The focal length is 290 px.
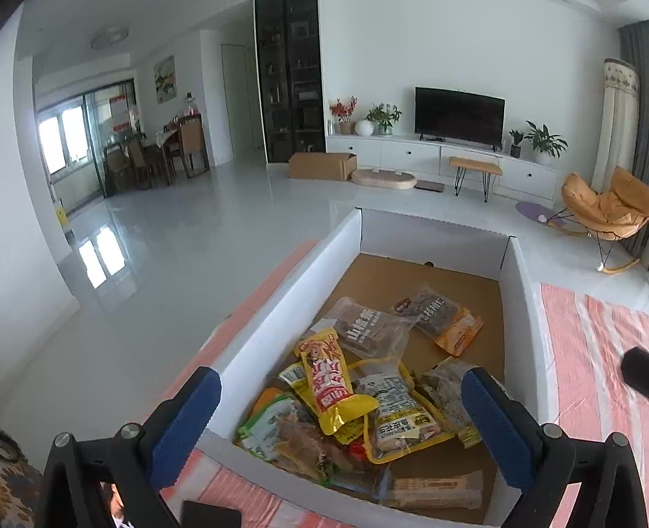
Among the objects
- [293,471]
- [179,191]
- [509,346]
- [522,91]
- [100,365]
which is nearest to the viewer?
[293,471]

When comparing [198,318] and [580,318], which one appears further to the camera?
[198,318]

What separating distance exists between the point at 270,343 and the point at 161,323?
132.9cm

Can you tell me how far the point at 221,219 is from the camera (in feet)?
7.548

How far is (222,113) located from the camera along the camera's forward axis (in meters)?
3.742

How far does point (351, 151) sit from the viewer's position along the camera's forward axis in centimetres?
288.3

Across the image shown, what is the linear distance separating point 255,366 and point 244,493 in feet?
0.450

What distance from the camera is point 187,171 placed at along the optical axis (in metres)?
3.497

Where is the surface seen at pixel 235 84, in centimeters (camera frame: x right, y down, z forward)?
(-142.5, -283.3, 370.3)

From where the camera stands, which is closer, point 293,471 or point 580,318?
point 293,471

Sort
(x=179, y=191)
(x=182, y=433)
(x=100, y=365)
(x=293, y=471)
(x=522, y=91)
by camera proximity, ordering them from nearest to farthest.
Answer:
(x=182, y=433) → (x=293, y=471) → (x=100, y=365) → (x=522, y=91) → (x=179, y=191)

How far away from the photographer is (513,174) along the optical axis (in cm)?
214.0

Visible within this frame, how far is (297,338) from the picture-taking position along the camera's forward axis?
35.8 cm

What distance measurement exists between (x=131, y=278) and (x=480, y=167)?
2910 mm

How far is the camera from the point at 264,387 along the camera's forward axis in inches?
11.65

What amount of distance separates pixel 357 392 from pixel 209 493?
19.8 centimetres

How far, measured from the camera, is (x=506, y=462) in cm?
5.5

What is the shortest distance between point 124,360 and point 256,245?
1095 millimetres

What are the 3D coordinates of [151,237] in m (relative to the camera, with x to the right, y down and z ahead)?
(-1.530, -0.262, 2.196)

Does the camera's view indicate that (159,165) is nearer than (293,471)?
No

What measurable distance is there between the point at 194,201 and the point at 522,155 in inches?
132.84

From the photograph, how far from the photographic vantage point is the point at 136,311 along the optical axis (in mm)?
1409

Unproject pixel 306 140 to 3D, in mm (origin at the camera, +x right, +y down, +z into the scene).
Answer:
(-219, -1432, 3083)
